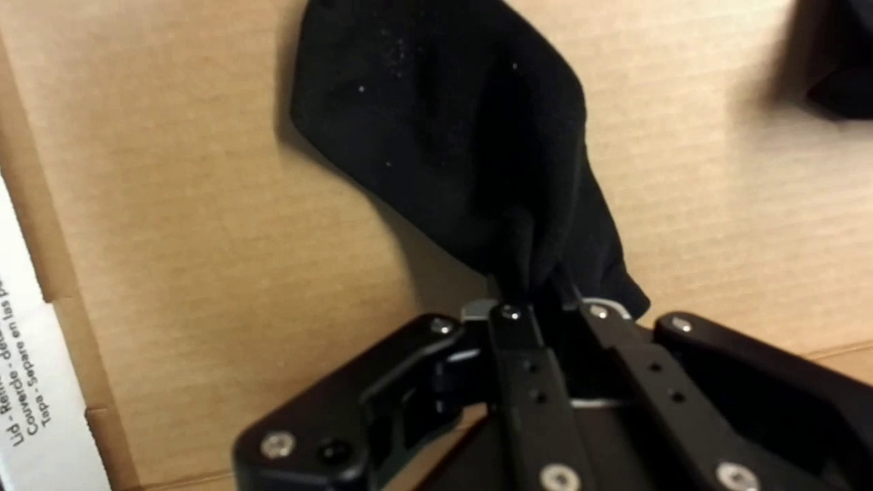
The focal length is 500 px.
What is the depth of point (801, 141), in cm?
20.0
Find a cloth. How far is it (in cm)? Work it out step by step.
Position in the image: (438, 103)
Endpoints: (421, 229), (556, 53)
Apparent size = √((556 − 421)² + (229 − 53)²) = 222 px
Real size ≈ 7.7 cm
Depth = focal length × real size / apparent size = 500 × 7.7 / 222 = 17.3 cm
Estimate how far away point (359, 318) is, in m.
0.198
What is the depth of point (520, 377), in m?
0.095
